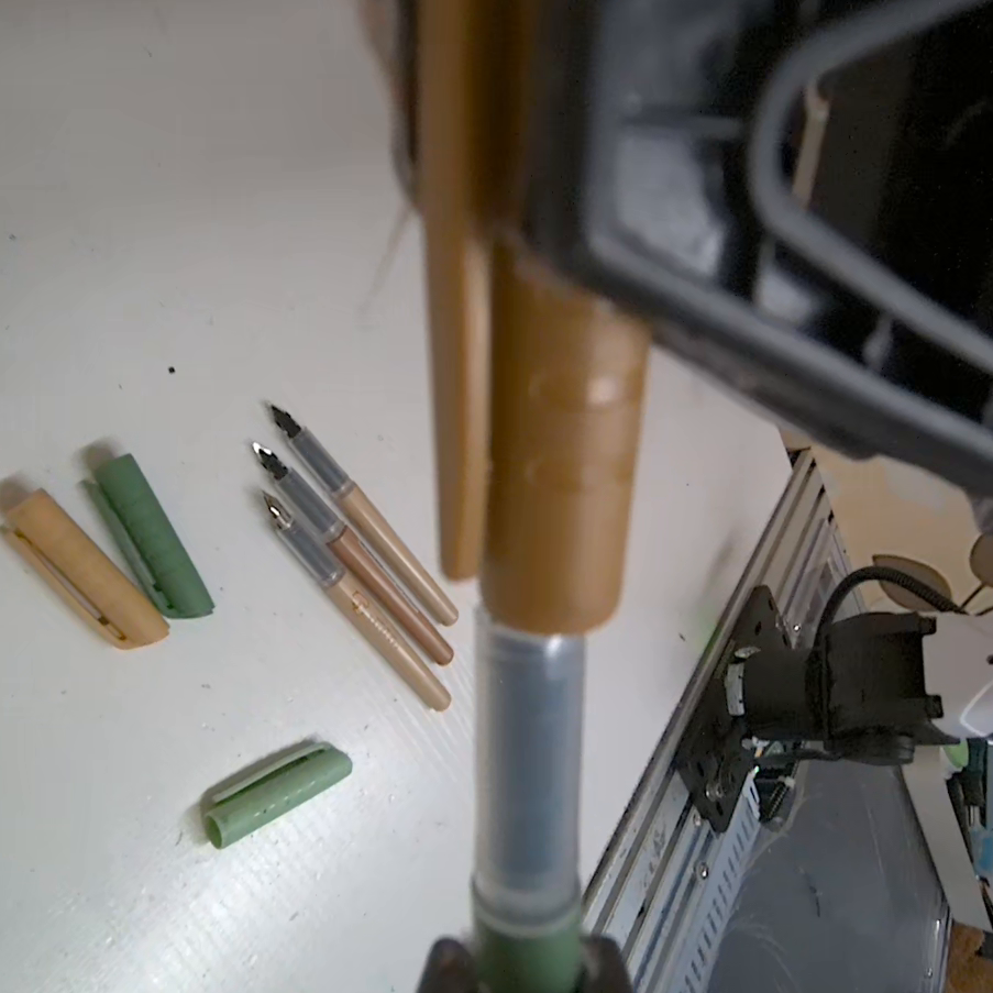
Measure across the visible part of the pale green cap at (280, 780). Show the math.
Actual span ≈ 5.5 cm
Edge pixels: (203, 825), (338, 748)
Apparent span = √((338 − 203)² + (825 − 748)²) = 155 px
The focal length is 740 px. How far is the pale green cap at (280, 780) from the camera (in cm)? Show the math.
Distance from the camera = focal length × actual span ÷ apparent span = 740 × 5.5 ÷ 155 = 26.3 cm
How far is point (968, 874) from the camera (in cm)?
86.6
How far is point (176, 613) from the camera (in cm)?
25.8
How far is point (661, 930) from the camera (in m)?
0.45
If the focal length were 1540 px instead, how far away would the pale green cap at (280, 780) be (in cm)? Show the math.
Distance from the camera = focal length × actual span ÷ apparent span = 1540 × 5.5 ÷ 155 = 54.6 cm
